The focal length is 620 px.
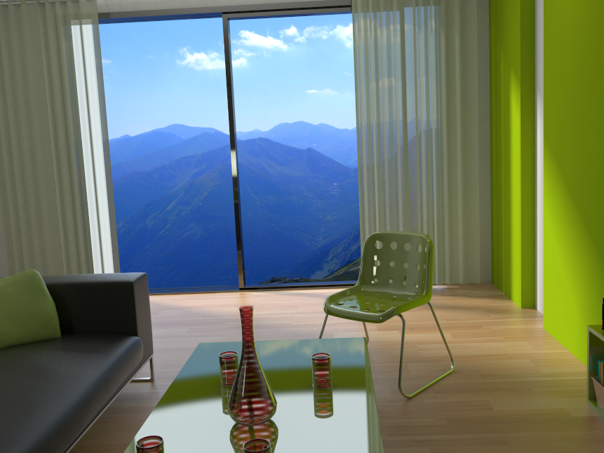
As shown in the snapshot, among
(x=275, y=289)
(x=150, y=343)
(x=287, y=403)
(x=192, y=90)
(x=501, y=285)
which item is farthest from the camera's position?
(x=192, y=90)

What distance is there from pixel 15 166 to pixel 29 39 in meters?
1.08

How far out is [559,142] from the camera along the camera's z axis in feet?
12.0

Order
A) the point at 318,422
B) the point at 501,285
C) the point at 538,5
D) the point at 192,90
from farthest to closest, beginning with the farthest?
the point at 192,90, the point at 501,285, the point at 538,5, the point at 318,422

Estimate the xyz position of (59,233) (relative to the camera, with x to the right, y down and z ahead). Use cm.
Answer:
(-212, 6, 548)

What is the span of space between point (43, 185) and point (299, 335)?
276 cm

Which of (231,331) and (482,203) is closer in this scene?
(231,331)

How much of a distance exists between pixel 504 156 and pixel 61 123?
3705mm

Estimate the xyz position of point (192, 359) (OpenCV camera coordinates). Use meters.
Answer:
(-0.49, 0.59, 2.79)

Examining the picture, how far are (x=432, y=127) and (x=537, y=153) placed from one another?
41.5 inches

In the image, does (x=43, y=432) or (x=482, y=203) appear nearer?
(x=43, y=432)

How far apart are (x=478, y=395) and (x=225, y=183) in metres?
8.99

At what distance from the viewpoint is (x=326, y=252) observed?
1180 centimetres

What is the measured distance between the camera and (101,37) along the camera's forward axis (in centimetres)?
1070

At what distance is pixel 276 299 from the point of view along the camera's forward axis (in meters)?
5.24

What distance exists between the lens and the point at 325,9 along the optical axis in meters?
5.28

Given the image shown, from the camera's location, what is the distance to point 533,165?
14.6ft

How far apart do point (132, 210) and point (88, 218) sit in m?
5.90

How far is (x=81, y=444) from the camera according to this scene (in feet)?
9.15

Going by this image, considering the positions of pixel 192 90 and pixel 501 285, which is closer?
pixel 501 285

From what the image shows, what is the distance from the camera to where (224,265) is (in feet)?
38.7

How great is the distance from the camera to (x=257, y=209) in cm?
1172

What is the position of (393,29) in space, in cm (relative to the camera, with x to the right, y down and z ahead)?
(76, -163, 513)
